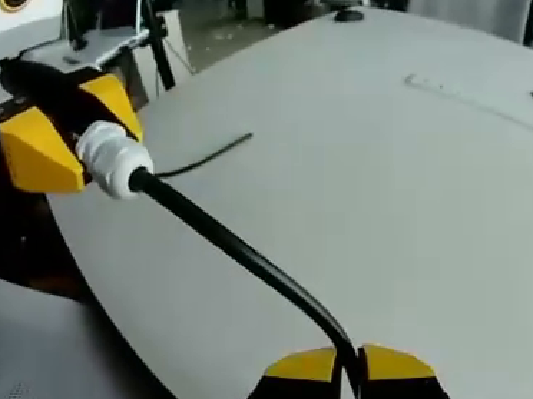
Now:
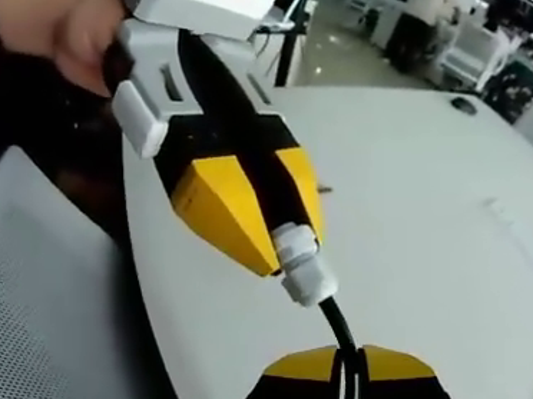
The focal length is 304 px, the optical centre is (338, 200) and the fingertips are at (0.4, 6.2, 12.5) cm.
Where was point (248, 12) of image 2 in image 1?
[42, 15]
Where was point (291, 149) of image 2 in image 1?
[97, 79]
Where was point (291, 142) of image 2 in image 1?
[97, 74]
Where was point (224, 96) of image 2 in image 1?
[30, 77]
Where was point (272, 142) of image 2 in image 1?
[77, 82]
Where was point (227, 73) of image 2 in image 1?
[36, 64]
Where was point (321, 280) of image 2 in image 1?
[120, 153]
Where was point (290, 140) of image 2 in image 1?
[95, 74]
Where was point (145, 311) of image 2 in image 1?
[127, 343]
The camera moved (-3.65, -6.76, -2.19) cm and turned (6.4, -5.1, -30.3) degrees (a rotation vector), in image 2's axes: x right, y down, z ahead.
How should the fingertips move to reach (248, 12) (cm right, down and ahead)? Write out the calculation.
Same point in image 1: (42, 15)
Lens distortion: too large to triangulate
Depth by eye ≈ 13.8 cm
Right of the camera ≈ -4.9 cm
Down from the camera ≈ -10.4 cm
From the fingertips = (right, down, depth) - fingertips = (-4.9, -10.4, 13.8) - (0.4, 6.2, 12.5) = (-5.3, -16.6, 1.3) cm
Between the fingers? no
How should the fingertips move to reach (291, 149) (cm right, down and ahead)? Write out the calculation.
Same point in image 1: (97, 79)
Lens distortion: too large to triangulate
Depth by eye ≈ 13.8 cm
Right of the camera = (x - centre x) × depth / focal length = (291 - 338) × 13.8 / 304 = -2.1 cm
Down from the camera = (y - centre y) × depth / focal length = (149 - 200) × 13.8 / 304 = -2.3 cm
From the fingertips = (right, down, depth) - fingertips = (-2.1, -2.3, 13.8) - (0.4, 6.2, 12.5) = (-2.5, -8.5, 1.3) cm
Between the fingers? no
